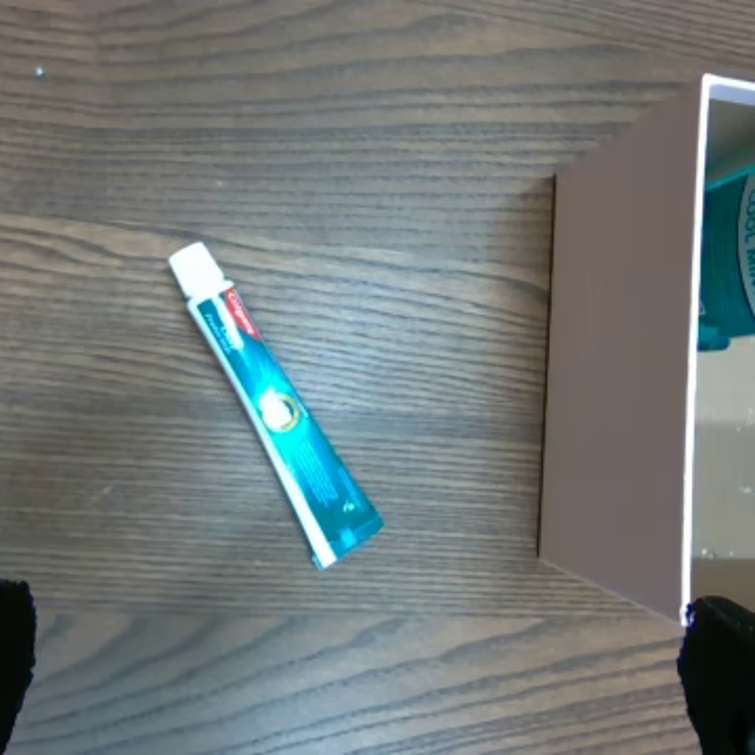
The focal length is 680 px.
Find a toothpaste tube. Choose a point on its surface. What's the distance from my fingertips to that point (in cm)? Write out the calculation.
Where the fingertips would meet: pixel (347, 620), depth: about 9.5 cm
Toothpaste tube: pixel (340, 521), depth: about 29.0 cm
Forward = object depth - fingertip depth = 29.0 - 9.5 = 19.5 cm
Right of the fingertips: about -0.5 cm
Down from the fingertips: about 2.6 cm
Straight-line distance = sqrt(forward^2 + right^2 + down^2) = sqrt(19.5^2 + (-0.5)^2 + 2.6^2) = 19.7 cm
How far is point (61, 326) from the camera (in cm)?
27.9
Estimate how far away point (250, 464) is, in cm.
29.2
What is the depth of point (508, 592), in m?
0.313
